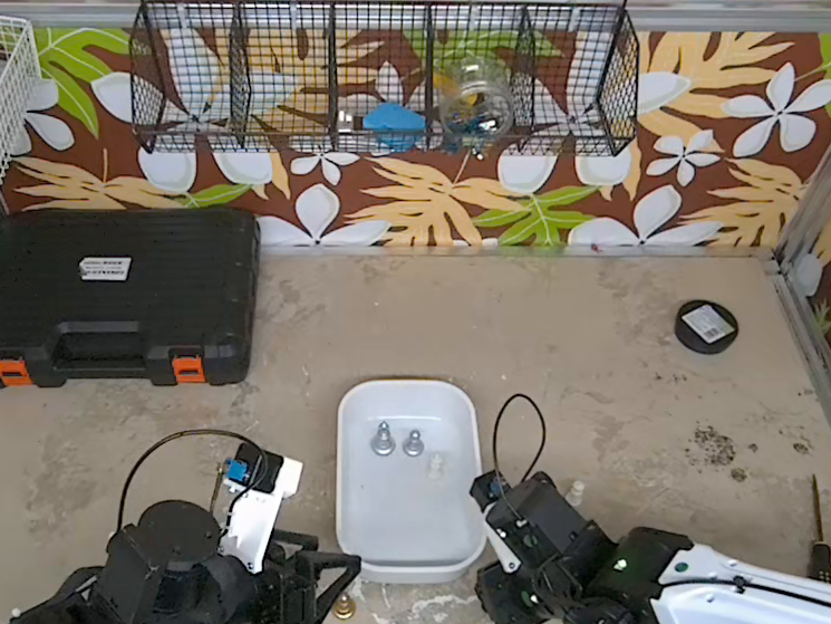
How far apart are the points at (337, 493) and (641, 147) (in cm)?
64.0
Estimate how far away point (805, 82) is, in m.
1.051
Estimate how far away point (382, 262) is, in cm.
122.0
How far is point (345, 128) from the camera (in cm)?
95.8
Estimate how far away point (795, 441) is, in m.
1.031
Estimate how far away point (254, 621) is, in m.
0.630
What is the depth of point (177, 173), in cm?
117.0
